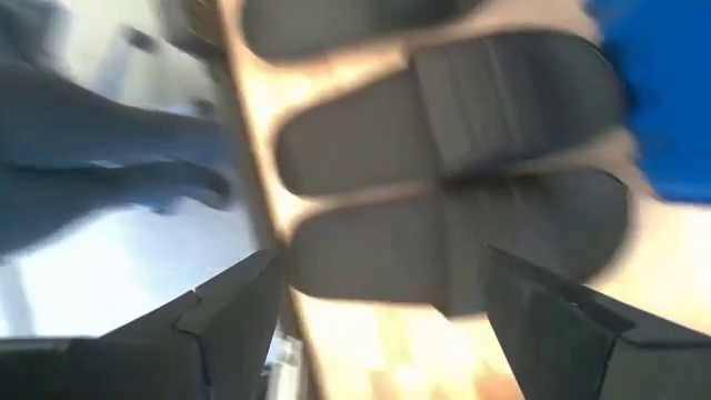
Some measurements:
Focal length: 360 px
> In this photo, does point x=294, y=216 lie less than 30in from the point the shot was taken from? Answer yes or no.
Yes
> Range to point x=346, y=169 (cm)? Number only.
31.4
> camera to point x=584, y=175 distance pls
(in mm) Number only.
273
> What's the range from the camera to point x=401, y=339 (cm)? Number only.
31.8
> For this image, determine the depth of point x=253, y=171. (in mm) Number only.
349
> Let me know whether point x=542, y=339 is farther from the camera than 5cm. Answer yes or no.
Yes
